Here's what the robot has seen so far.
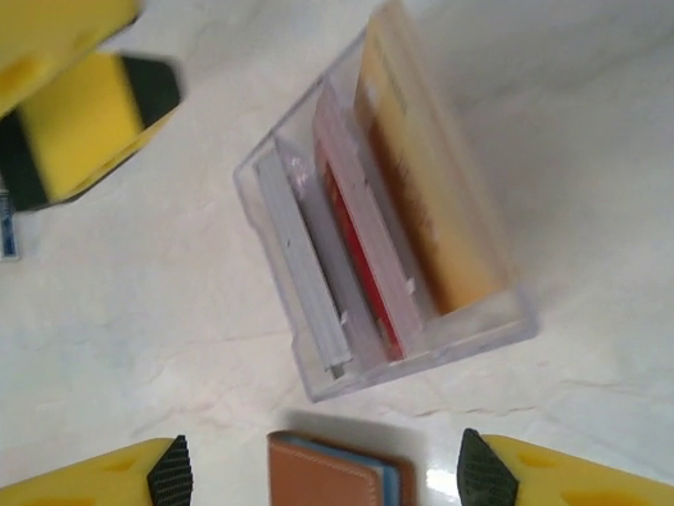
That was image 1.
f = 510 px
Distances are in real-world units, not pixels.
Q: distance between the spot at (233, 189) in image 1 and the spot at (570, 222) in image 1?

17.6 centimeters

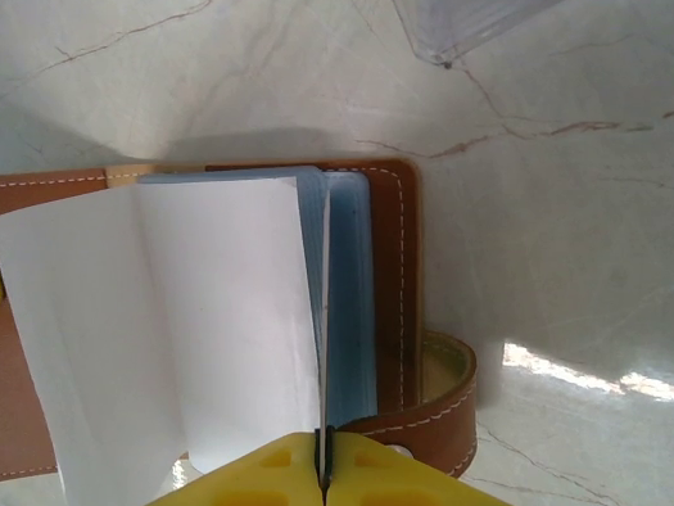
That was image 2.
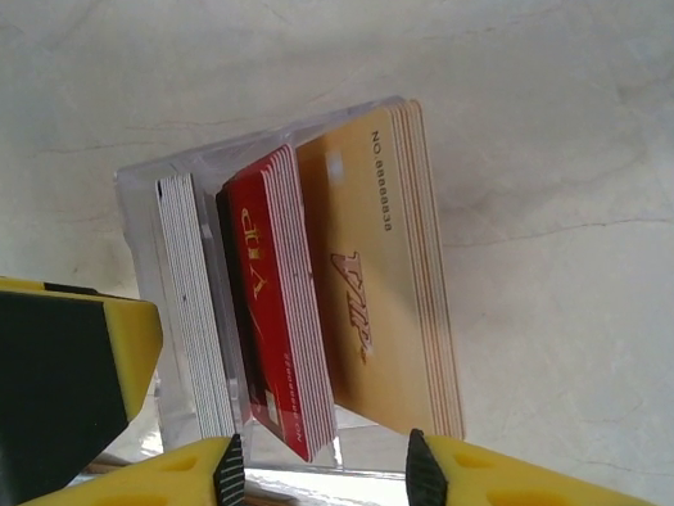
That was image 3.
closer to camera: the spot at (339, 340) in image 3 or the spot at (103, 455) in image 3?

The spot at (339, 340) in image 3

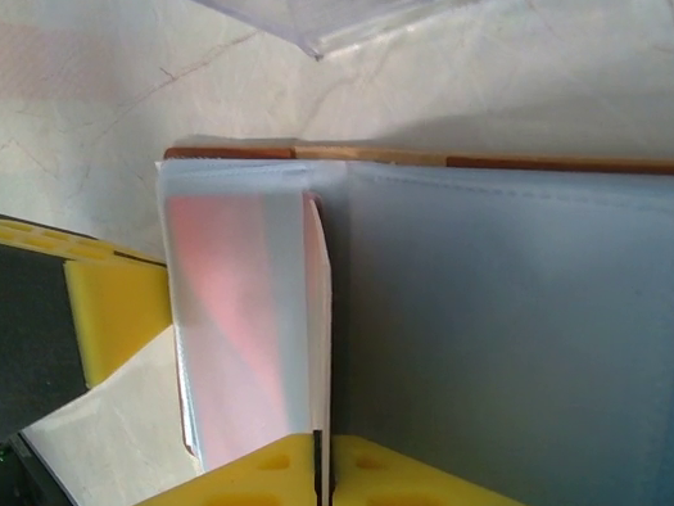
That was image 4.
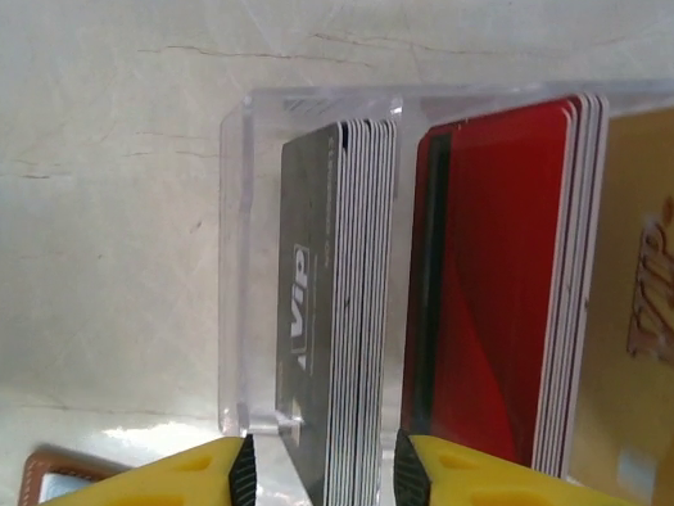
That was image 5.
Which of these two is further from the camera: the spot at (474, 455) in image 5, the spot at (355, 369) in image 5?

The spot at (355, 369) in image 5

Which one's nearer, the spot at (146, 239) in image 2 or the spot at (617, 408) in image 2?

The spot at (617, 408) in image 2

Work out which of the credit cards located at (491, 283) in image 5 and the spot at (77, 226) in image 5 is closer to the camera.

The credit cards located at (491, 283) in image 5

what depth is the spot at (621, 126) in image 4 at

7.2 centimeters

